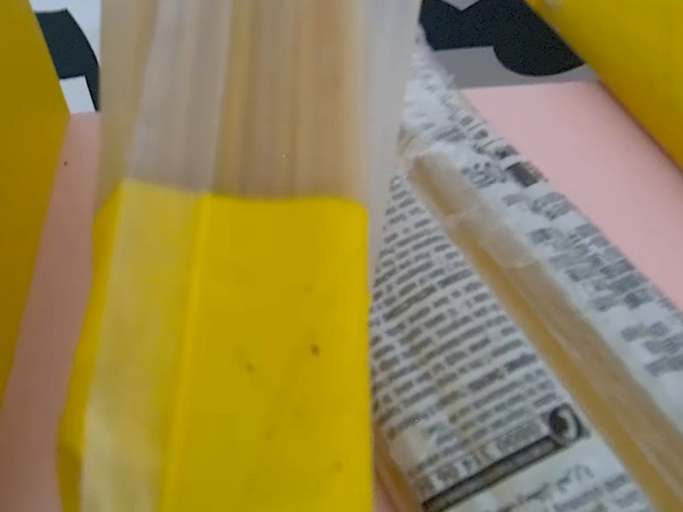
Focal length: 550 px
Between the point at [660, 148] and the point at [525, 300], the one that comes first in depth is the point at [525, 300].
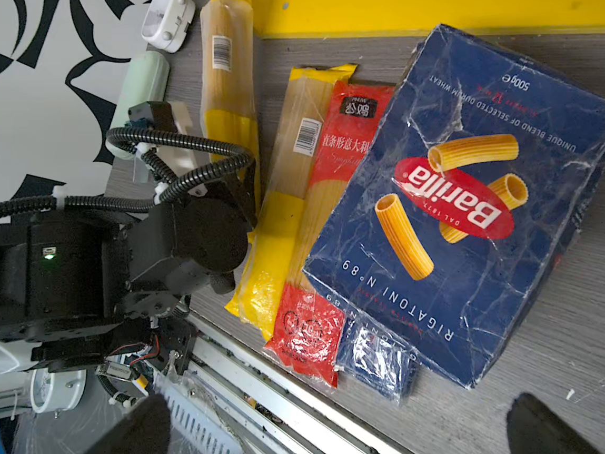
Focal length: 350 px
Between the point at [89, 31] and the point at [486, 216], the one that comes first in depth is the point at [486, 216].
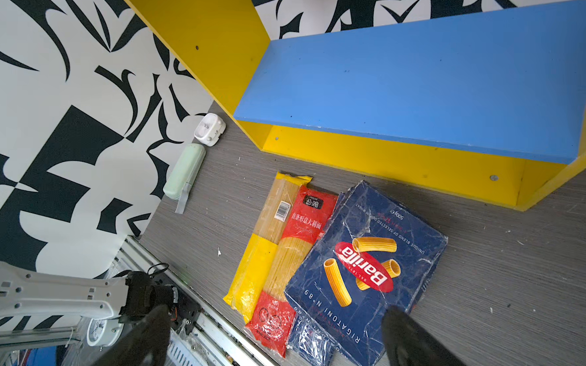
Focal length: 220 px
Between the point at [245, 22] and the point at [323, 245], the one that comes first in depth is the point at [323, 245].
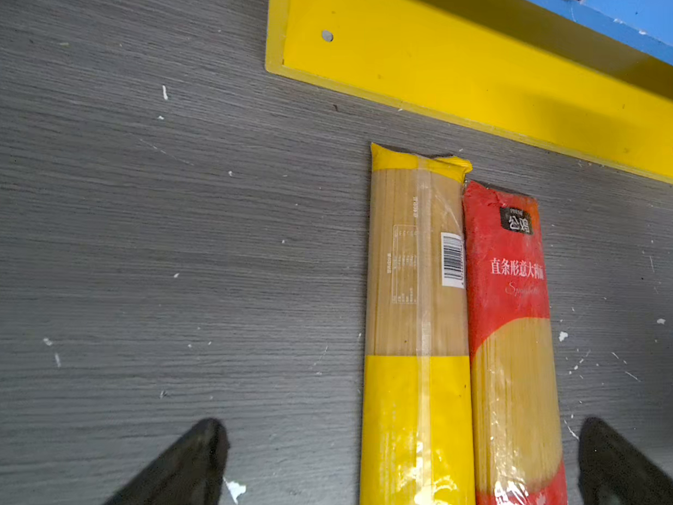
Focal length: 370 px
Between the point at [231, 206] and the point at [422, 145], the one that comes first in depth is the point at [231, 206].
